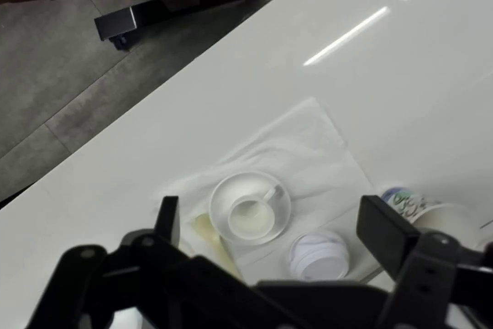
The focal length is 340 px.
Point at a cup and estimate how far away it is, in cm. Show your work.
Position in the image: (251, 217)
Opposite edges: (227, 223), (273, 211)
Span in pixels = √((273 − 227)² + (223 − 211)²) = 48 px
Real span ≈ 6.6 cm
Depth = focal length × real span / span in pixels = 340 × 6.6 / 48 = 46.8 cm
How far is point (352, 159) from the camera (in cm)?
47.5
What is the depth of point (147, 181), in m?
0.502
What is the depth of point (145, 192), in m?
0.507
